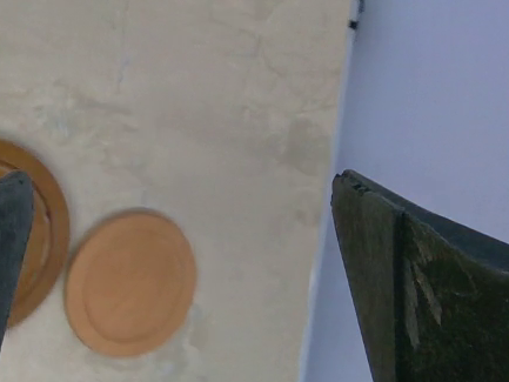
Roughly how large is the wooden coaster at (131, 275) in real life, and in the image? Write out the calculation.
Physical span: about 9.0 cm
Edge pixels: (97, 351), (164, 218)
Span in the image = sqrt((164 - 97)^2 + (351 - 218)^2) = 149 px
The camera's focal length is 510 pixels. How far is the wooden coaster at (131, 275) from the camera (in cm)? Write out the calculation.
Depth = focal length * physical span / span in the image = 510 * 9.0 / 149 = 30.8 cm
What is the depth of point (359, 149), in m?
0.451
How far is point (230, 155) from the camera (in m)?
0.370
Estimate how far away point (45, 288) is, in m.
0.291
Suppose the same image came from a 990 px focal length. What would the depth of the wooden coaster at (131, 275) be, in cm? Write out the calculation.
Depth = focal length * physical span / span in the image = 990 * 9.0 / 149 = 59.8 cm
